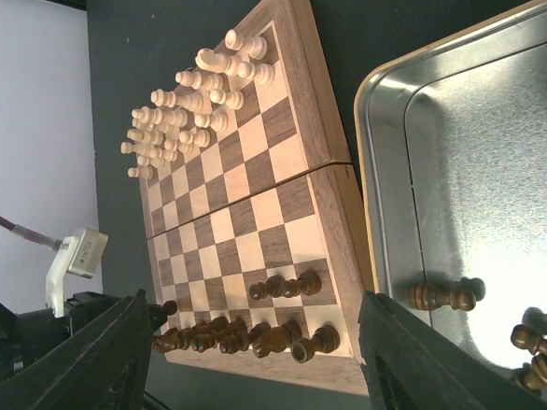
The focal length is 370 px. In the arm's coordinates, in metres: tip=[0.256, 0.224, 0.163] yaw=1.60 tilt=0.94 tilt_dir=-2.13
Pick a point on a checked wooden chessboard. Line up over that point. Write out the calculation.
Checked wooden chessboard: at (263, 204)
Going straight down, the gripper lands at: (469, 250)
Error right in the picture ≈ -0.138 m
Error up in the picture ≈ 0.022 m
Picture right, in the arm's axes = (cos(yaw), sin(yaw)) = (cos(1.60), sin(1.60)) = (-0.029, 1.000)
Picture up, in the arm's axes = (-sin(yaw), cos(yaw)) = (-1.000, -0.029)
Move = error right · picture right + error up · picture up = -0.138 · (-0.029, 1.000) + 0.022 · (-1.000, -0.029) = (-0.018, -0.139) m
New position = tip + move = (0.256, 0.224) + (-0.018, -0.139) = (0.238, 0.085) m
Length of the move = √((-0.018)² + (-0.139)²) = 0.140 m
Lined up already (within 0.02 m)? 0.140 ≥ 0.02, so no
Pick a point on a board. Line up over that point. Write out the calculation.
Board: at (287, 134)
Going straight down, the gripper lands at: (469, 250)
Error right in the picture ≈ -0.111 m
Error up in the picture ≈ 0.073 m
Picture right, in the arm's axes = (cos(yaw), sin(yaw)) = (cos(1.60), sin(1.60)) = (-0.029, 1.000)
Picture up, in the arm's axes = (-sin(yaw), cos(yaw)) = (-1.000, -0.029)
Move = error right · picture right + error up · picture up = -0.111 · (-0.029, 1.000) + 0.073 · (-1.000, -0.029) = (-0.070, -0.113) m
New position = tip + move = (0.256, 0.224) + (-0.070, -0.113) = (0.186, 0.111) m
Length of the move = √((-0.070)² + (-0.113)²) = 0.133 m
Lined up already (within 0.02 m)? 0.133 ≥ 0.02, so no
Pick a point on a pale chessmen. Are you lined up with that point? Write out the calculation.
Pale chessmen: at (255, 45)
Going straight down, the gripper lands at: (469, 250)
Error right in the picture ≈ -0.133 m
Error up in the picture ≈ 0.143 m
Picture right, in the arm's axes = (cos(yaw), sin(yaw)) = (cos(1.60), sin(1.60)) = (-0.029, 1.000)
Picture up, in the arm's axes = (-sin(yaw), cos(yaw)) = (-1.000, -0.029)
Move = error right · picture right + error up · picture up = -0.133 · (-0.029, 1.000) + 0.143 · (-1.000, -0.029) = (-0.139, -0.137) m
New position = tip + move = (0.256, 0.224) + (-0.139, -0.137) = (0.117, 0.087) m
Length of the move = √((-0.139)² + (-0.137)²) = 0.195 m
Lined up (within 0.02 m)? 0.195 ≥ 0.02, so no
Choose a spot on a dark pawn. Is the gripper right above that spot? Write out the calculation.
Dark pawn: at (326, 339)
Going straight down, the gripper lands at: (469, 250)
Error right in the picture ≈ -0.073 m
Error up in the picture ≈ -0.062 m
Picture right, in the arm's axes = (cos(yaw), sin(yaw)) = (cos(1.60), sin(1.60)) = (-0.029, 1.000)
Picture up, in the arm's axes = (-sin(yaw), cos(yaw)) = (-1.000, -0.029)
Move = error right · picture right + error up · picture up = -0.073 · (-0.029, 1.000) + (-0.062) · (-1.000, -0.029) = (0.064, -0.071) m
New position = tip + move = (0.256, 0.224) + (0.064, -0.071) = (0.320, 0.153) m
Length of the move = √(0.064² + (-0.071)²) = 0.096 m
Lined up (within 0.02 m)? 0.096 ≥ 0.02, so no
